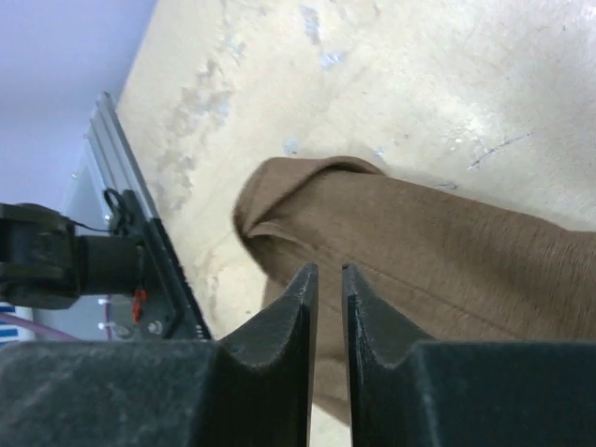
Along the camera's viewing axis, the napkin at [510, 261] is 181 mm out.
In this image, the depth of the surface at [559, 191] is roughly 177 mm.
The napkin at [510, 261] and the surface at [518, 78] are 93 mm apart.
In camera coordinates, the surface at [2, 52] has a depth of 527 mm.
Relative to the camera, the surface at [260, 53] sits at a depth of 354 mm.
